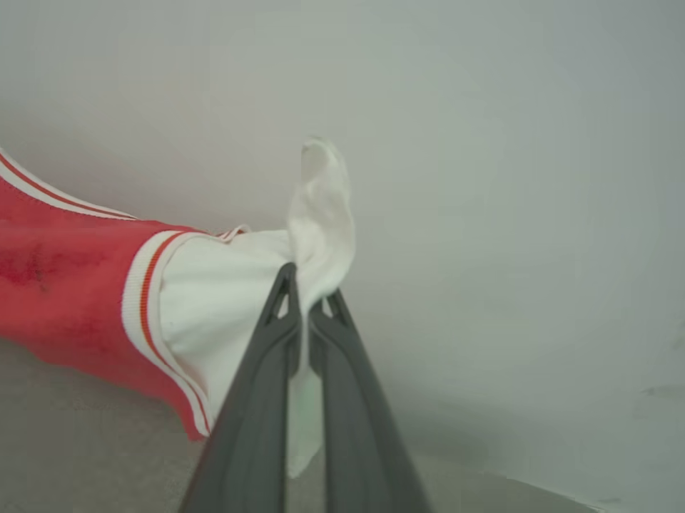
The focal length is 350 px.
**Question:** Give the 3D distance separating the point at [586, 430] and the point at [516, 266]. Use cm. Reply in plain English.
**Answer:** The Euclidean distance from the point at [586, 430] to the point at [516, 266] measures 22.2 centimetres.

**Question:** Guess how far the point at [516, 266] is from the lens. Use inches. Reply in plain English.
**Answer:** The distance from the camera to the point at [516, 266] is 13.4 inches.

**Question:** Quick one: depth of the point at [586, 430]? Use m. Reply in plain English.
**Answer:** From the viewpoint of this photo, the point at [586, 430] is 0.405 metres away.

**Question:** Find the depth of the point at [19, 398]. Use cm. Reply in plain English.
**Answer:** From where the picture was taken, the point at [19, 398] is about 22.6 centimetres away.

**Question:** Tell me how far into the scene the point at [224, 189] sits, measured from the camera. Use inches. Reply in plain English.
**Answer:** The point at [224, 189] has a depth from the camera of 12.0 inches.

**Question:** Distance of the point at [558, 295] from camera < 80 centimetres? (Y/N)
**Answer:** Y.

